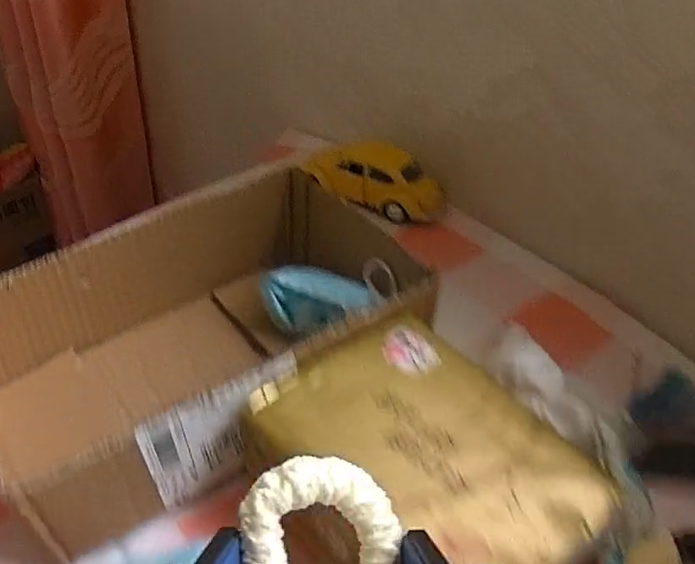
Estimate the distance from the camera to the spot at pixel [255, 118]. Round it. Say it as you would aloud.

Sixty-six centimetres.

What's the depth to the spot at pixel [258, 413]? Round it. Say it as you would aloud.

Twenty-five centimetres.

Checking: how far is the spot at pixel [553, 384] from my camera right now? Round it. Say it as you would aloud.

Thirty centimetres.

How far is the spot at pixel [261, 261] located from the spot at pixel [223, 328]? Round it. Say it as you would aloud.

Six centimetres.

